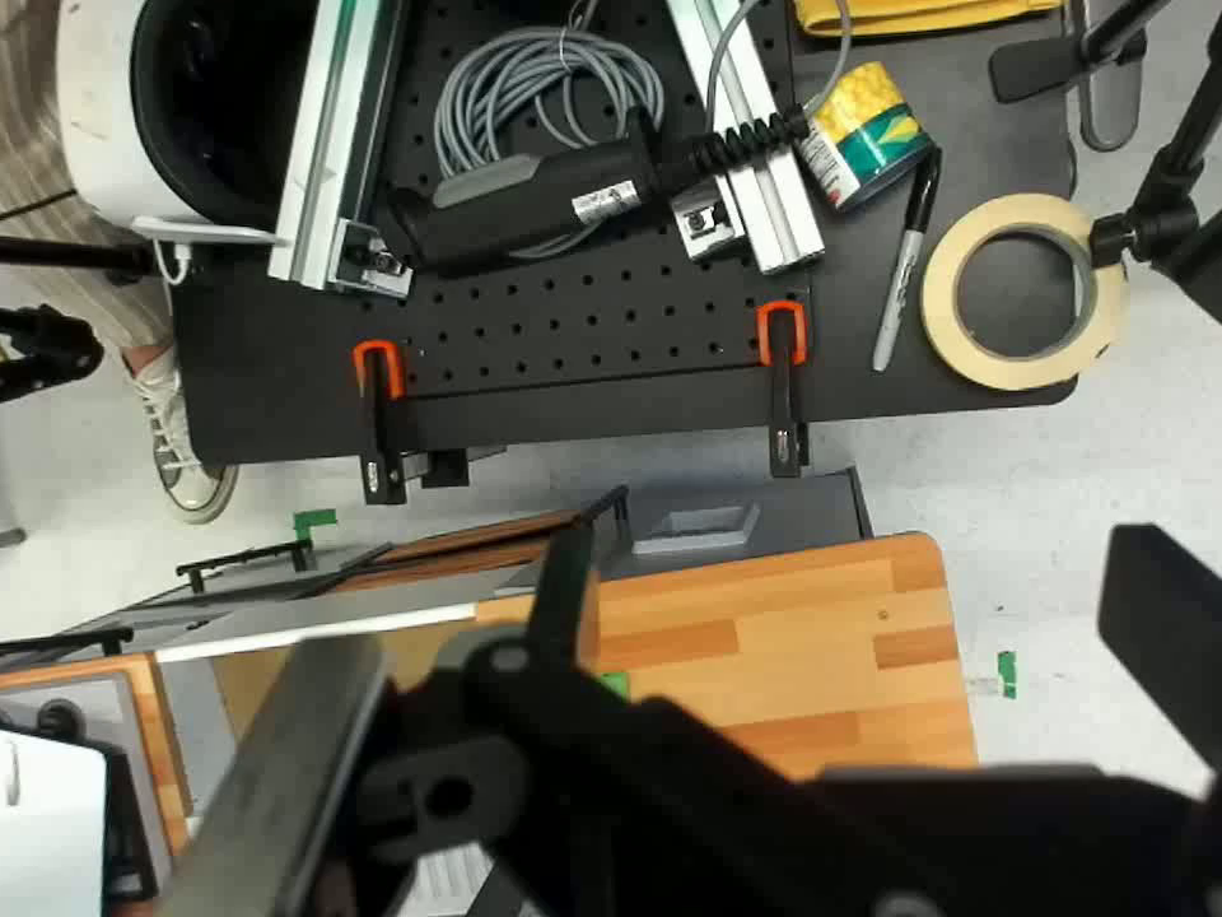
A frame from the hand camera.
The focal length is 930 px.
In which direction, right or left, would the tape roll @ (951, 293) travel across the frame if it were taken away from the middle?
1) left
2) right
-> 2
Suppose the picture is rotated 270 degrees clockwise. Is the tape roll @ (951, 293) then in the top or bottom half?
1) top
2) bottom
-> 1
